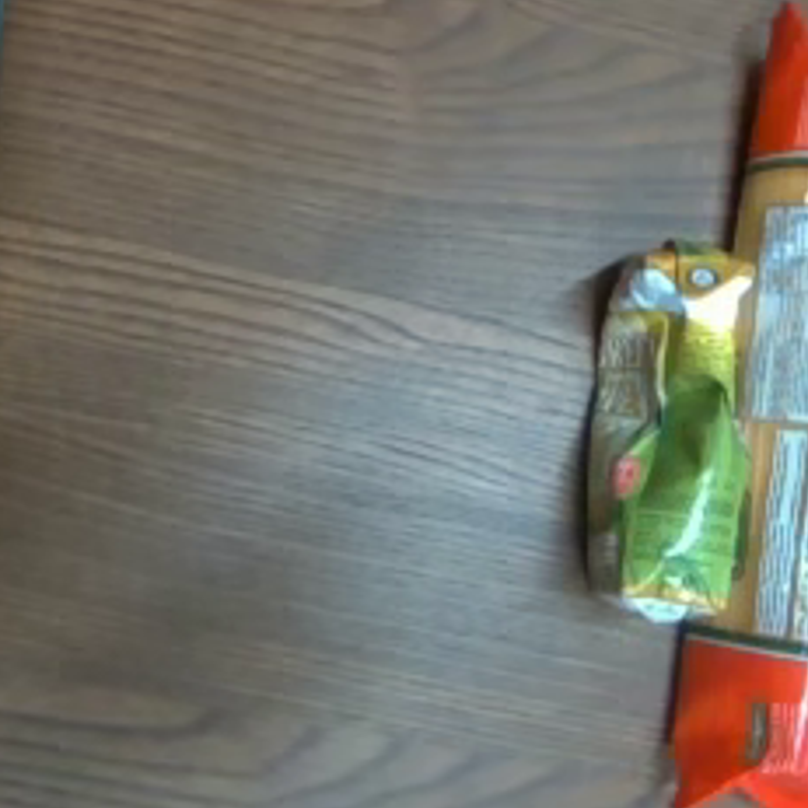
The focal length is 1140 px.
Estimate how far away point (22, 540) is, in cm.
41.9
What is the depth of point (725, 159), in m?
0.460
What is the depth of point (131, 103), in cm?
43.8
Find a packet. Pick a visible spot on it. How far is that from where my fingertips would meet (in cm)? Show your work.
Where the fingertips would meet: at (389, 785), depth ≈ 9.5 cm
Packet: at (669, 466), depth ≈ 39.1 cm
Forward = object depth − fingertip depth = 39.1 − 9.5 = 29.6 cm
Right of the fingertips ≈ 9.3 cm
Down from the fingertips ≈ -0.5 cm
Total distance = √(forward² + right² + down²) = √(29.6² + 9.3² + (-0.5)²) = 31.0 cm
